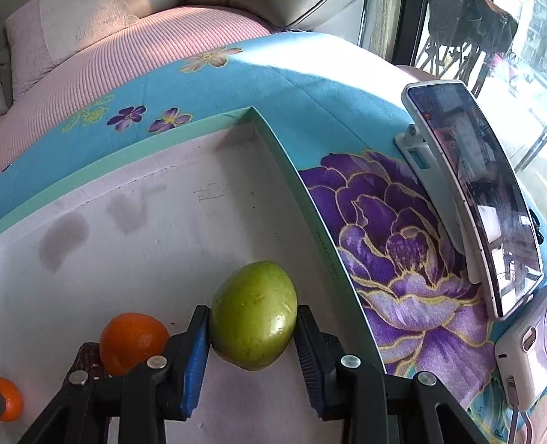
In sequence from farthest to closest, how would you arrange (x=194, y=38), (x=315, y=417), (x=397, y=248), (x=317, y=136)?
(x=194, y=38) > (x=317, y=136) > (x=397, y=248) > (x=315, y=417)

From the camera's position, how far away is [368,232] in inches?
5.99

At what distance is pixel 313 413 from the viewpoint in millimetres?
106

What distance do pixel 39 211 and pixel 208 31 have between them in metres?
0.392

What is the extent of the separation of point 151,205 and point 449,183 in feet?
0.648

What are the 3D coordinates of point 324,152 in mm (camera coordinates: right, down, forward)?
(38, -51, 184)

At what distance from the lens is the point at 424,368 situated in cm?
11.1

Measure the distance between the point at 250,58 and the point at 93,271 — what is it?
288mm

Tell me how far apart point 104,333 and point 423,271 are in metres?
0.179

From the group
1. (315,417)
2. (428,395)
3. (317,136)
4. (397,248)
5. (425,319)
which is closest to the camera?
(428,395)

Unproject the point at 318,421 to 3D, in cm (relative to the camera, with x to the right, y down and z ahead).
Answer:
(2.5, 10.0, 10.3)

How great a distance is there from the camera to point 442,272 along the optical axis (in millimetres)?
137

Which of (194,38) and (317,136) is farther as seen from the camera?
(194,38)

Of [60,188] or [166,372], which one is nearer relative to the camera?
[166,372]

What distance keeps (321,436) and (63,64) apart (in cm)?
79.2

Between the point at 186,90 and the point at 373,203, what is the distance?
8.72 inches

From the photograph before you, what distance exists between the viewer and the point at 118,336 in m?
0.096

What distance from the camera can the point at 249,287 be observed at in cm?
10.6

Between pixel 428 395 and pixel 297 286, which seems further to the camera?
pixel 297 286

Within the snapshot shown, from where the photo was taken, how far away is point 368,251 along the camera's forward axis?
14.6cm

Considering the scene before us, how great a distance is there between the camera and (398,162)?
18.0 centimetres

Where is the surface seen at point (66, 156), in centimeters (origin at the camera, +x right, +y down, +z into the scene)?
(-22.4, -7.9, 21.6)

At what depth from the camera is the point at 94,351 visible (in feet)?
0.346
